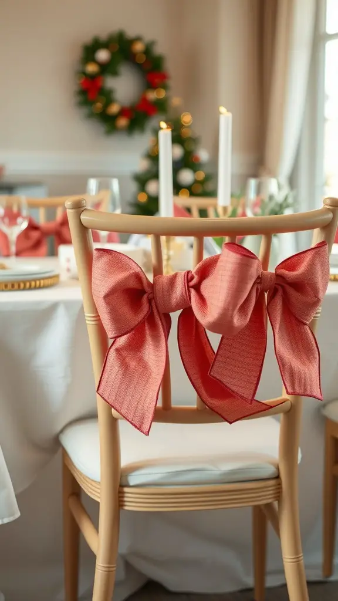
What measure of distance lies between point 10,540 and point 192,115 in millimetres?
4043

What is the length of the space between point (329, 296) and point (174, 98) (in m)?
3.85

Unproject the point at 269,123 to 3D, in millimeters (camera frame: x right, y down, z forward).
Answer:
(629, -1106, 4477)

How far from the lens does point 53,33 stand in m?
4.88

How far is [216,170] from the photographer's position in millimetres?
4953

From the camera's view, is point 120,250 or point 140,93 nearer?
point 120,250

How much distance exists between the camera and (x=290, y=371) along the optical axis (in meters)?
1.03

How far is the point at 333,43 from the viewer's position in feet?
13.4

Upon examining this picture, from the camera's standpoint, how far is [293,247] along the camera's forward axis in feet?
9.90

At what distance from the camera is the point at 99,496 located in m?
1.20

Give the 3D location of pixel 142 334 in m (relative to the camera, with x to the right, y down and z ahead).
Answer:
(-0.04, 0.05, 1.07)

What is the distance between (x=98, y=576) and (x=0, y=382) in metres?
0.41

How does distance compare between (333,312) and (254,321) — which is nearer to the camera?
(254,321)

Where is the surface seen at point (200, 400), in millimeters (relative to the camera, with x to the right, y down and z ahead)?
(50, 158, 1133)

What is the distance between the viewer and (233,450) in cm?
123

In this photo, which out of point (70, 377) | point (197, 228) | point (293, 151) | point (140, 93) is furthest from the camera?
point (140, 93)

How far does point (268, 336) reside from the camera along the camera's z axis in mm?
1375

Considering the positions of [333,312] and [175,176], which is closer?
[333,312]

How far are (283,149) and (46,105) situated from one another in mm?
1716

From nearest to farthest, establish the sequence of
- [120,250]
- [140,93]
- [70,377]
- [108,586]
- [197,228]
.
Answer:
[197,228] → [108,586] → [70,377] → [120,250] → [140,93]

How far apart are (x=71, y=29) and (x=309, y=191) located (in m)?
2.01

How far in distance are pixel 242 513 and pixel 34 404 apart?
1.91ft

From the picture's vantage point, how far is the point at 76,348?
136 centimetres
